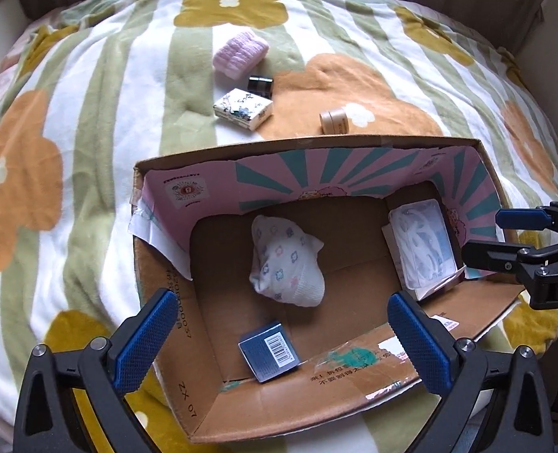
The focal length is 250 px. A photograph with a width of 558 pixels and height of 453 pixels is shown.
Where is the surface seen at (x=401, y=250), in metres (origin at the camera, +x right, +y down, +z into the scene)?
(0.133, 0.025, 0.249)

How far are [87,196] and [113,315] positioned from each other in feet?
0.499

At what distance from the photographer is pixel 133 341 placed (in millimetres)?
72

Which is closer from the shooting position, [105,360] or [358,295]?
[105,360]

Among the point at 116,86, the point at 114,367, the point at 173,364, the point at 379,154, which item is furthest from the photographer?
the point at 116,86

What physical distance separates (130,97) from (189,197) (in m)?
0.242

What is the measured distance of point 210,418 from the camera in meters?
0.138

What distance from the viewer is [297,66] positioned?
13.62 inches

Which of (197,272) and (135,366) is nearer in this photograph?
(135,366)

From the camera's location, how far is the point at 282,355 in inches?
7.92

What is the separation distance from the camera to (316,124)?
30.5 cm

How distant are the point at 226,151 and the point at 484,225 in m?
0.293

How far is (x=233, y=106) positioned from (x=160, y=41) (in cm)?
24.5

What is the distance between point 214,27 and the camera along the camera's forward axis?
0.357m

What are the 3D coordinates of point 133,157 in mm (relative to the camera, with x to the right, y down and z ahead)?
(-181, -87, 267)

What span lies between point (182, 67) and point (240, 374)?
42.9 cm

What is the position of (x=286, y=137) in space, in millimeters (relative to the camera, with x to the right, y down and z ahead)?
(9, -111, 297)

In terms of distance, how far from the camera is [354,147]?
182mm

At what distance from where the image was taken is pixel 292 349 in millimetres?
204

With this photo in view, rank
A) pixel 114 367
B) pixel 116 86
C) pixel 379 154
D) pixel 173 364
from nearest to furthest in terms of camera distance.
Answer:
pixel 114 367
pixel 173 364
pixel 379 154
pixel 116 86

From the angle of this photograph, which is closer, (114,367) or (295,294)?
(114,367)

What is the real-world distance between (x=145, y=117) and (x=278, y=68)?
0.214 meters

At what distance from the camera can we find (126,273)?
0.727 ft
